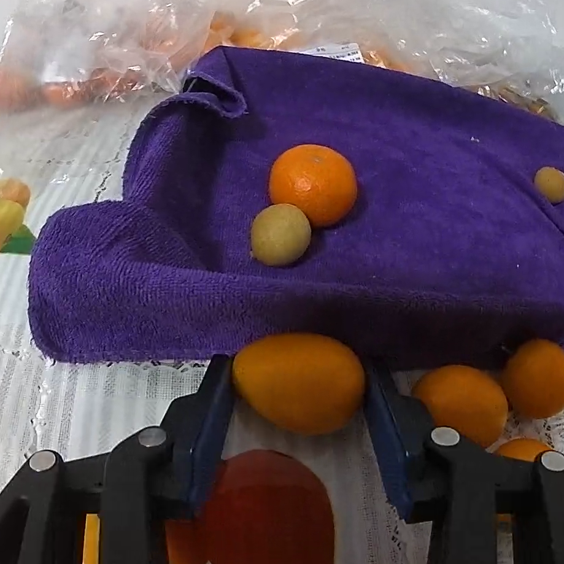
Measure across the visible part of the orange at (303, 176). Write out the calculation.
Physical span ≈ 3.9 cm
Opposite edges: (276, 160), (353, 205)
Apparent span = √((353 - 276)² + (205 - 160)²) = 89 px
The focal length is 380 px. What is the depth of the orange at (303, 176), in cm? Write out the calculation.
Depth = focal length × physical span / apparent span = 380 × 3.9 / 89 = 16.7 cm
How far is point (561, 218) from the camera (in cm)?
21.3
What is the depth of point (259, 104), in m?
0.24
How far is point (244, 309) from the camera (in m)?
0.11
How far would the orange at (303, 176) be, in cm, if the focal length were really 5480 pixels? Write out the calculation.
Depth = focal length × physical span / apparent span = 5480 × 3.9 / 89 = 240.1 cm
